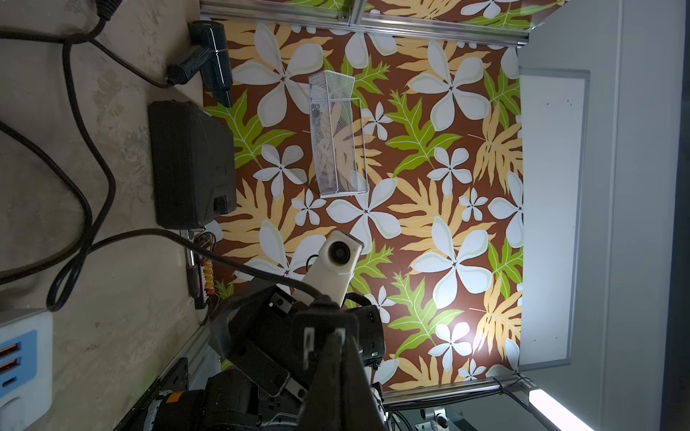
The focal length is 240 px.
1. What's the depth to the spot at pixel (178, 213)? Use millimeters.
Approximately 385 millimeters
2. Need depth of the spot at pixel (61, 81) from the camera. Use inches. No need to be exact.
Approximately 9 inches
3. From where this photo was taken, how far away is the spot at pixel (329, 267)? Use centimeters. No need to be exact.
Approximately 23 centimeters
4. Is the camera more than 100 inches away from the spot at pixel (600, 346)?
No
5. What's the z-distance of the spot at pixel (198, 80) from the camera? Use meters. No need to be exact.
Approximately 0.55 meters
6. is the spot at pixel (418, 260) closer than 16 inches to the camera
No
